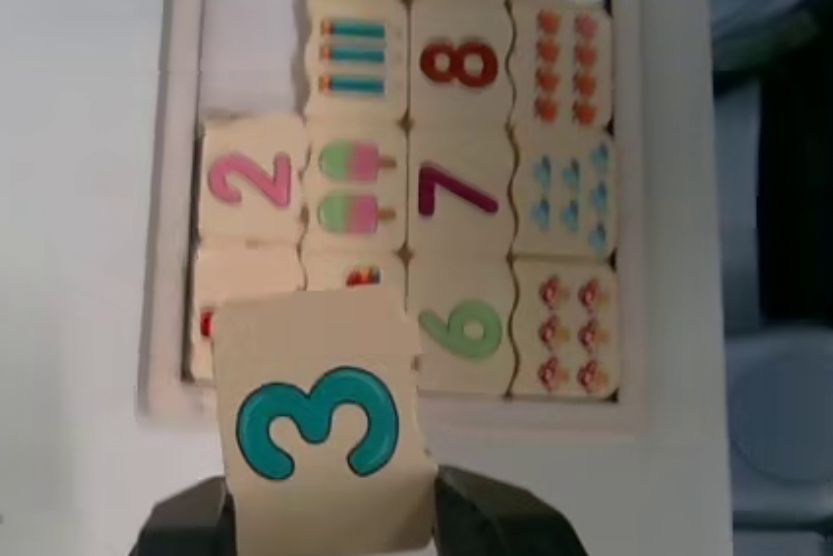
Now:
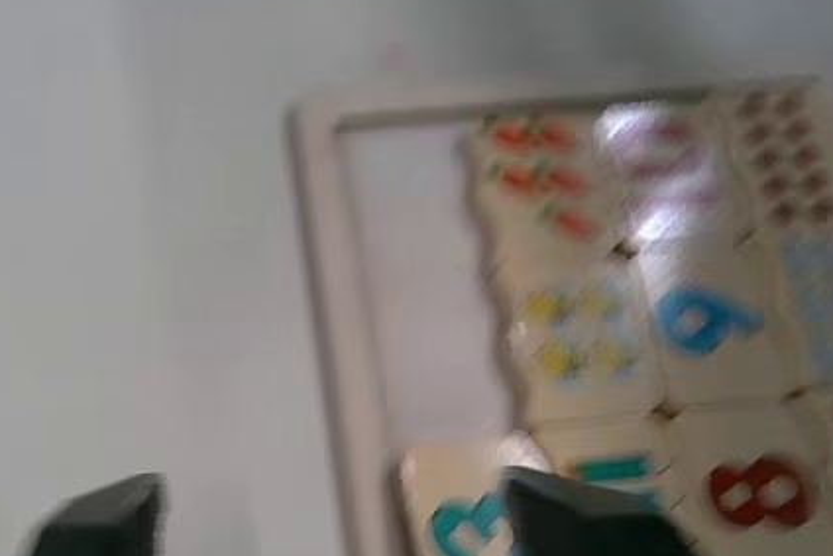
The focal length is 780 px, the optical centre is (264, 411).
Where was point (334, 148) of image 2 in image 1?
out of view
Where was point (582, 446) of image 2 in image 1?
[338, 10]
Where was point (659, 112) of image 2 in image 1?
out of view
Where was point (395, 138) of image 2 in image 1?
out of view
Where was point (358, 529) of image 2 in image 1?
[167, 39]
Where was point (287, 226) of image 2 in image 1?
out of view
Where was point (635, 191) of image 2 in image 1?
out of view
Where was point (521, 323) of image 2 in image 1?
out of view
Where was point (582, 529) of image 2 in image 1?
on the gripper
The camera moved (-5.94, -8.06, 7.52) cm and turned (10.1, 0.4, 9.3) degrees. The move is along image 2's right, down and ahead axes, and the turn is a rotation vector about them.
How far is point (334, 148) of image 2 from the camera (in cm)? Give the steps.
Same point in image 1: out of view, so can't triangulate
Estimated depth: about 17.7 cm
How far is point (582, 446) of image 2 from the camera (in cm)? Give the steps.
Same point in image 1: (338, 10)
Lens distortion: small
Corrected for the turn = (338, 10) rotated by (-10.1, -0.4, -9.3) degrees = (277, 165)
Parallax in x = 277 - 582 = -305 px
Pixels from centre = 277 - 264 = 13 px
Depth = (focal length * move right - pixels from centre * move ahead) / parallax = (780 * (-5.94) - 13 * 7.52) / (-305) = (-4633.2 - 97.76) / (-305) = -4730.96 / (-305) = 15.5 cm
